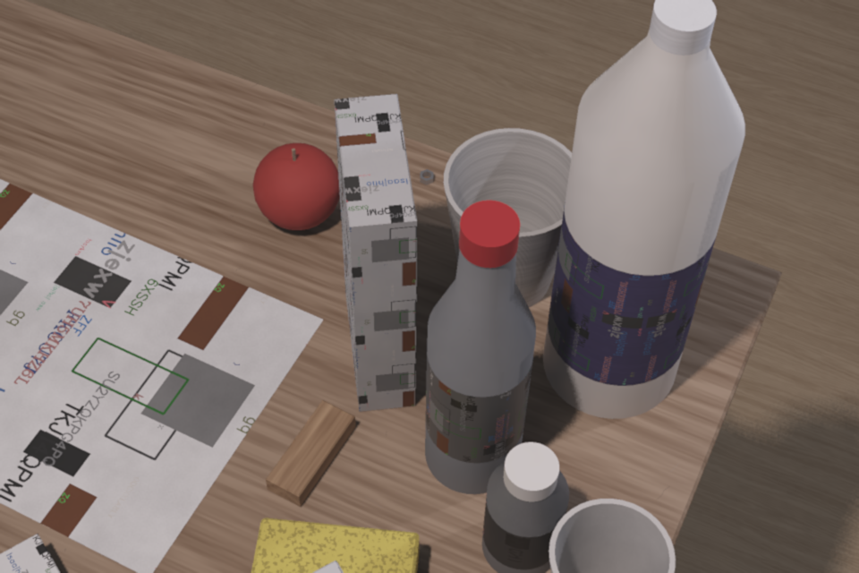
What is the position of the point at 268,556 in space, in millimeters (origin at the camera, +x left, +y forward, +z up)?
(92, 808, -155)

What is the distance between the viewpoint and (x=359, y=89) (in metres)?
2.34

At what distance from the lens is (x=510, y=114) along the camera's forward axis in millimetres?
2313

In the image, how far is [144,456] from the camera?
34.75 inches

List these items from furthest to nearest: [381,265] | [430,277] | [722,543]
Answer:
[722,543]
[430,277]
[381,265]

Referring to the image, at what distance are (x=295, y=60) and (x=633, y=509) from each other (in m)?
1.72

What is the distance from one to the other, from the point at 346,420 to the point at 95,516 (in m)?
0.16

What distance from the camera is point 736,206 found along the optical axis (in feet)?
7.23

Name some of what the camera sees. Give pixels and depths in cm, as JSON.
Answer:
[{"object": "bottle", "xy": [479, 354], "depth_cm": 75.1}]

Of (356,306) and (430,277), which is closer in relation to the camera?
(356,306)

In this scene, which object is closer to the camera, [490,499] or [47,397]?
[490,499]

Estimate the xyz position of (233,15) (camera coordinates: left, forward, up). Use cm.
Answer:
(33.9, 244.0, 47.0)

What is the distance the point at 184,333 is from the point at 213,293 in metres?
0.04

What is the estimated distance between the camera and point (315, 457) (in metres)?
0.87

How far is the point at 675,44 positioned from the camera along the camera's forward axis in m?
0.68

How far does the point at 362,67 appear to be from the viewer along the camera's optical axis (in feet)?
7.78

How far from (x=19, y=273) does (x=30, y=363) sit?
0.248ft

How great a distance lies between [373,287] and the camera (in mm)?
796
